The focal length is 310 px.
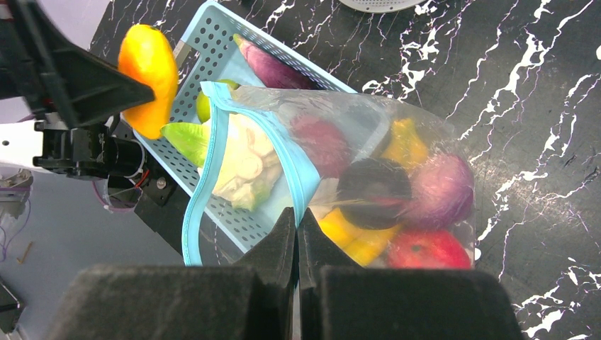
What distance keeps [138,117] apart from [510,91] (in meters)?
0.397

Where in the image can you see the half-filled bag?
(397, 142)

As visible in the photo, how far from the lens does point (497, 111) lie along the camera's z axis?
0.326m

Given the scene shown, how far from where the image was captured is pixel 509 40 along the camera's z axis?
328mm

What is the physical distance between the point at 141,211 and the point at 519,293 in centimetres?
54.0

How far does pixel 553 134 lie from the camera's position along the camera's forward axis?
1.002 feet

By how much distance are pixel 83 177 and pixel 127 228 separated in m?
0.140

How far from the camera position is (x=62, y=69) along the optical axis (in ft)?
0.827

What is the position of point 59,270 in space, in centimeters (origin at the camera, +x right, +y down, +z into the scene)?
(-47.9, 19.3, 60.1)

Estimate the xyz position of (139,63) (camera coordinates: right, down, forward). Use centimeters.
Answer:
(-16.0, -10.8, 30.1)

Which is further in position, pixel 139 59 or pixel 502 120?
pixel 502 120

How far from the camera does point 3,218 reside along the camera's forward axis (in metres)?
0.692

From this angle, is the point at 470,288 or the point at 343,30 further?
the point at 343,30

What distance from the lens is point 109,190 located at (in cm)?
55.6

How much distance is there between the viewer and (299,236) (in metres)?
0.106

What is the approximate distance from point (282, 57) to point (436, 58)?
0.601ft

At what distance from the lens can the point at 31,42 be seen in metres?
0.234

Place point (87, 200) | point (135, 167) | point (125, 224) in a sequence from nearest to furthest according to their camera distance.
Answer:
point (135, 167) < point (125, 224) < point (87, 200)
